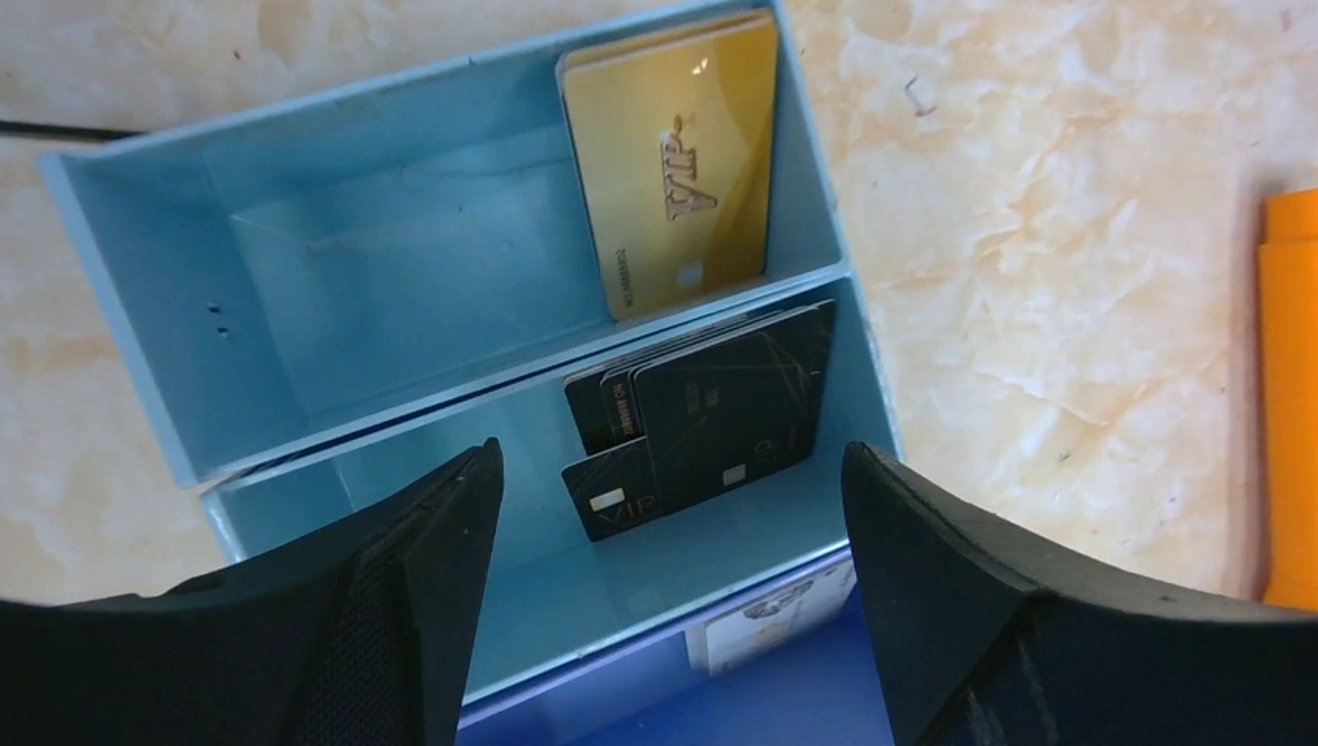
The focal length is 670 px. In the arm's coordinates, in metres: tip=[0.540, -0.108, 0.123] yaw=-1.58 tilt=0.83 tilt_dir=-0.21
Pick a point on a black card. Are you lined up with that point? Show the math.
Black card: at (611, 481)
Where the gripper would land if lowered straight down: (633, 428)
Gap right in the picture ≈ -0.004 m
Gap up in the picture ≈ -0.019 m
Picture right, in the arm's axes = (cos(yaw), sin(yaw)) = (cos(-1.58), sin(-1.58)) = (-0.009, -1.000)
Picture up, in the arm's axes = (-sin(yaw), cos(yaw)) = (1.000, -0.009)
Move = gap right × picture right + gap up × picture up = -0.004 × (-0.009, -1.000) + (-0.019) × (1.000, -0.009) = (-0.019, 0.004) m
Goal = tip + move = (0.540, -0.108) + (-0.019, 0.004) = (0.521, -0.104) m
Distance to move = √((-0.019)² + 0.004²) = 0.019 m
Lined up (within 0.02 m)? 0.019 < 0.02, so yes
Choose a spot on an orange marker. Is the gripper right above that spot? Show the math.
Orange marker: at (1287, 255)
Where the gripper would land if lowered straight down: (633, 428)
Gap right in the picture ≈ 0.282 m
Gap up in the picture ≈ 0.062 m
Picture right, in the arm's axes = (cos(yaw), sin(yaw)) = (cos(-1.58), sin(-1.58)) = (-0.009, -1.000)
Picture up, in the arm's axes = (-sin(yaw), cos(yaw)) = (1.000, -0.009)
Move = gap right × picture right + gap up × picture up = 0.282 × (-0.009, -1.000) + 0.062 × (1.000, -0.009) = (0.059, -0.283) m
Goal = tip + move = (0.540, -0.108) + (0.059, -0.283) = (0.599, -0.391) m
Distance to move = √(0.059² + (-0.283)²) = 0.289 m
Lined up (within 0.02 m)? 0.289 ≥ 0.02, so no
